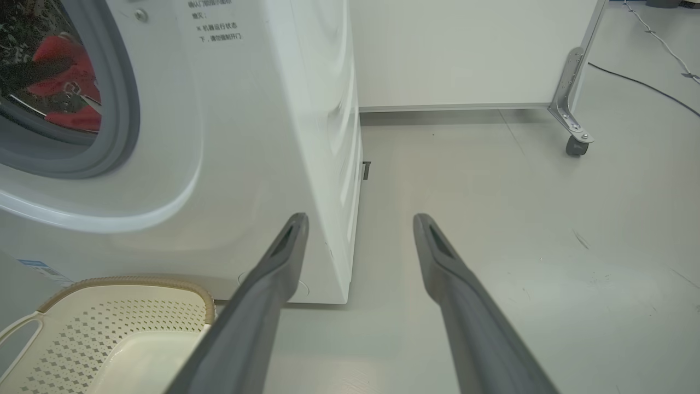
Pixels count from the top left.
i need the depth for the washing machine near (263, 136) 22.4 cm.
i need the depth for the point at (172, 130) 24.3 cm.
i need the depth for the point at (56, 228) 34.0 cm.
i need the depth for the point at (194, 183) 27.0 cm.
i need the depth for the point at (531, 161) 68.9 cm.
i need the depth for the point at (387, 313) 44.6 cm.
